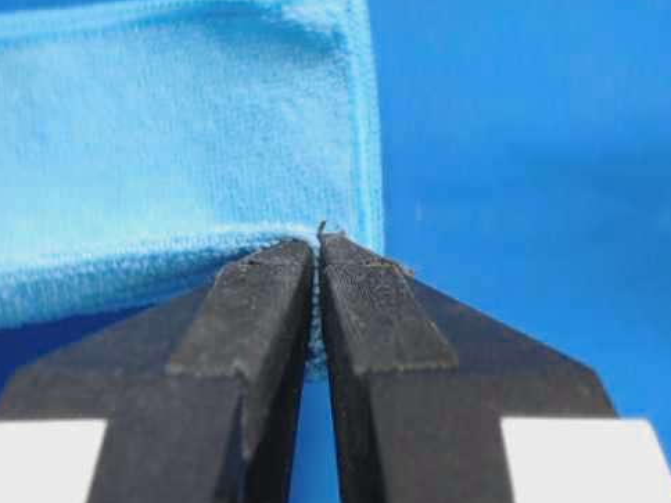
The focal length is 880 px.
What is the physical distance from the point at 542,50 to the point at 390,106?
0.05m

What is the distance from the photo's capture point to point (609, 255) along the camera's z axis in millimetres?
228

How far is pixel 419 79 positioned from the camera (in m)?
0.24

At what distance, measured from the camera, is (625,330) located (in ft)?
0.73

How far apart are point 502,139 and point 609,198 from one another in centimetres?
3.2

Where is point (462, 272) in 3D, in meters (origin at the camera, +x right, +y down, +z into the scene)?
(0.032, 0.005, 0.225)

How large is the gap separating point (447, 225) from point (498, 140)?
0.03 meters

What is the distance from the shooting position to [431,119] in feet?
0.77

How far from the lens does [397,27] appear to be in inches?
9.37

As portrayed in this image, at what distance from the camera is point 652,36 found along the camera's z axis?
0.24 m

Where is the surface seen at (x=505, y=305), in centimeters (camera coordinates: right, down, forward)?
(4.3, 1.4, 22.3)

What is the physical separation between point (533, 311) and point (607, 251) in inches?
1.02

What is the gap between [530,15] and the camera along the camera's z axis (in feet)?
0.79

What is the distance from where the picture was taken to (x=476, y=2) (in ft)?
0.79

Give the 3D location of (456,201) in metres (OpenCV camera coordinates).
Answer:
(0.031, -0.013, 0.230)

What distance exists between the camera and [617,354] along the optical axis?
223 millimetres

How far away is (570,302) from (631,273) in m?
0.02
